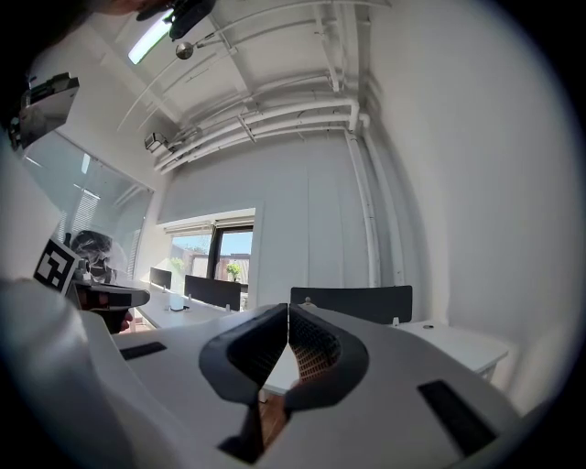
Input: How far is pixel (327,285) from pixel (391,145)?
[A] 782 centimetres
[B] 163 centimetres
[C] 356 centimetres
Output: B
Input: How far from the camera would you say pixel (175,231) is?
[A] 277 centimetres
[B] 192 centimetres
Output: B
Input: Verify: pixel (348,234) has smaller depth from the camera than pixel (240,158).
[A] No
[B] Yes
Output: B
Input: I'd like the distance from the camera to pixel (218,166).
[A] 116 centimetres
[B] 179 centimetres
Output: B
